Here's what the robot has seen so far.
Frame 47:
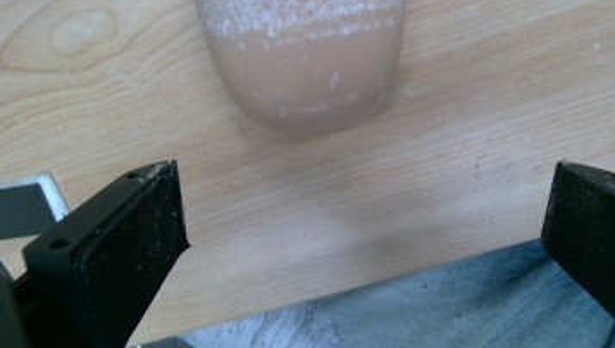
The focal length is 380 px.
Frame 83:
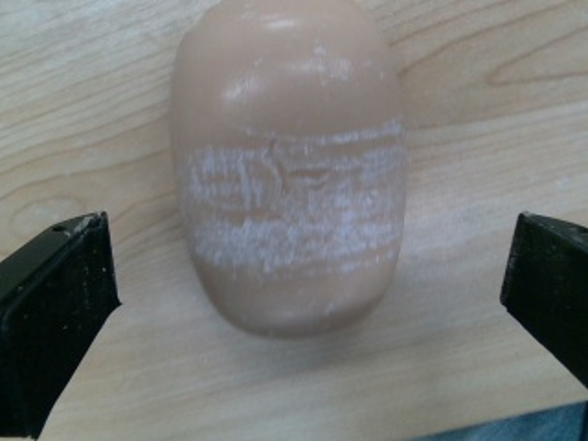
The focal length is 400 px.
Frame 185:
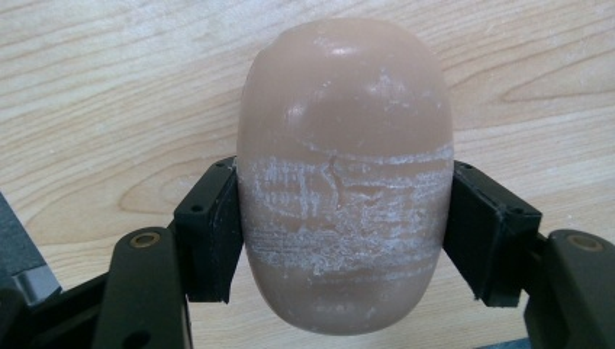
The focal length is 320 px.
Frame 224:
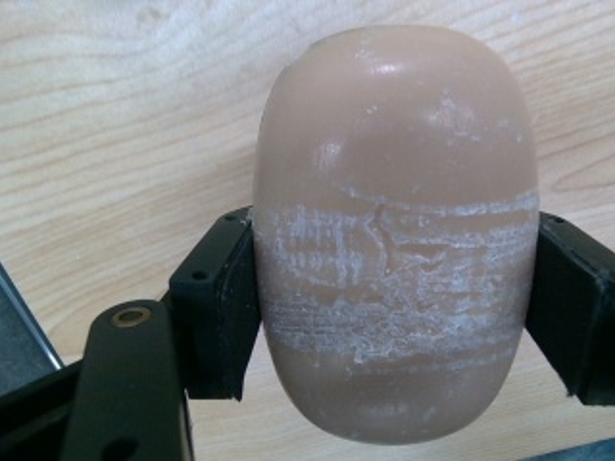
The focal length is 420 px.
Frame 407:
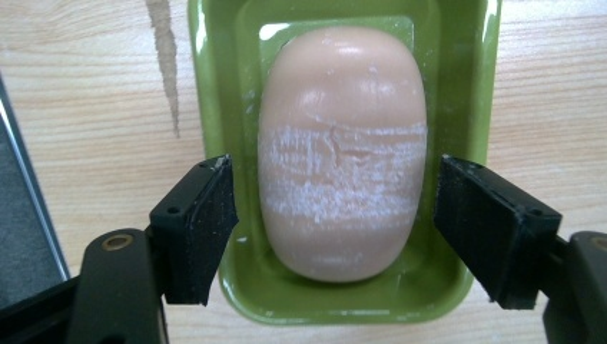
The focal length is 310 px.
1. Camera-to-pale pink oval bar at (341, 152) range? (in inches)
3.0
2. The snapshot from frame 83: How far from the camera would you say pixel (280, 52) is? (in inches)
2.8
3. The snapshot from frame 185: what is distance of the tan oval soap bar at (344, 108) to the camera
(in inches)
2.4
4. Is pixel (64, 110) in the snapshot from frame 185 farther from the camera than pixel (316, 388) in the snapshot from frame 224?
Yep
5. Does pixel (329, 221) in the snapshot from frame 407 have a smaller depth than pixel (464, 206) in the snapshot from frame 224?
Nope
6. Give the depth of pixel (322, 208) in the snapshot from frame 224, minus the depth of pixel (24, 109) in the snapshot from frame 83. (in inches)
-1.6
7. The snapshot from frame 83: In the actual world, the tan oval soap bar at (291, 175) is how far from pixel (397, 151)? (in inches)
0.9
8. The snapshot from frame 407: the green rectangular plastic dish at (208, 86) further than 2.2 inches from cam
Yep
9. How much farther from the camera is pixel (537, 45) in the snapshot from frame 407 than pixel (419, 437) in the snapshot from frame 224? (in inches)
1.9
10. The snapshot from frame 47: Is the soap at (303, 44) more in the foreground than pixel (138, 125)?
Yep
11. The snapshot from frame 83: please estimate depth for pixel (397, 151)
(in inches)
3.1
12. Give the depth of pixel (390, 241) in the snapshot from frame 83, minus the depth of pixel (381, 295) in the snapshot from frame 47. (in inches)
-3.6
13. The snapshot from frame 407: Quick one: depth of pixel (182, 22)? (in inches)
5.0
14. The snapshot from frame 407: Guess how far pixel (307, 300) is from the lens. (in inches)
4.7
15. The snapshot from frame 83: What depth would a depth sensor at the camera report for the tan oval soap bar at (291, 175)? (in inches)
2.9
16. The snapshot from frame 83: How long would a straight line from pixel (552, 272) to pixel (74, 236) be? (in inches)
3.7
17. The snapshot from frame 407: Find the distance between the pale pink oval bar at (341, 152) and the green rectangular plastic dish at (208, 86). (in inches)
1.9
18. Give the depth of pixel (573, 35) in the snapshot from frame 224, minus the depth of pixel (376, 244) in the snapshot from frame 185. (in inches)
2.5
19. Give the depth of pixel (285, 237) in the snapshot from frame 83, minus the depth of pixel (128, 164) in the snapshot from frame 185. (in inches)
-1.5
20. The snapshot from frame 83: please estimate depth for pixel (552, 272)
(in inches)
3.3
